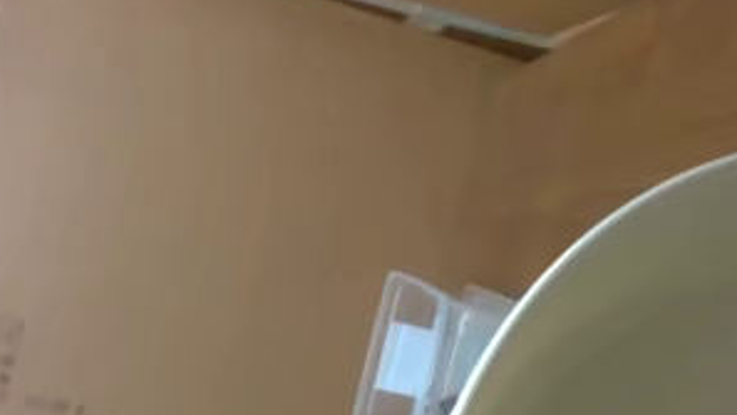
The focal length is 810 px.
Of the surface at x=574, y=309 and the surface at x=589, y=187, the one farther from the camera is the surface at x=589, y=187.
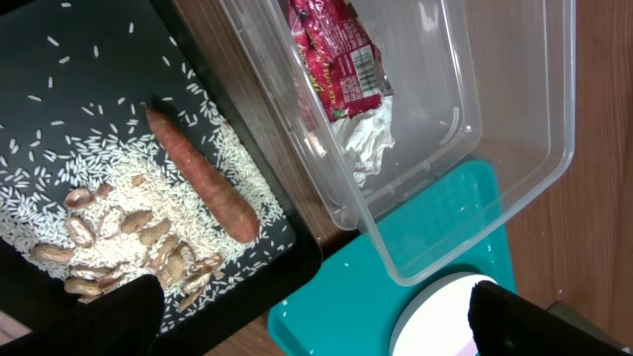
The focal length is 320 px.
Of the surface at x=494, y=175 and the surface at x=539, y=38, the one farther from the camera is the surface at x=494, y=175.
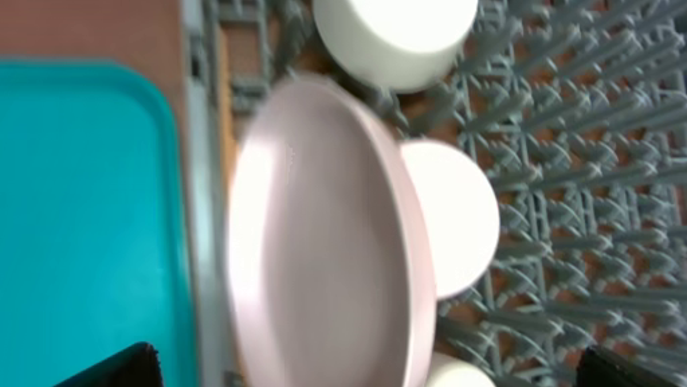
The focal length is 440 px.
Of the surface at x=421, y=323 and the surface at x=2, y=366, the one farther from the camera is the surface at x=2, y=366.
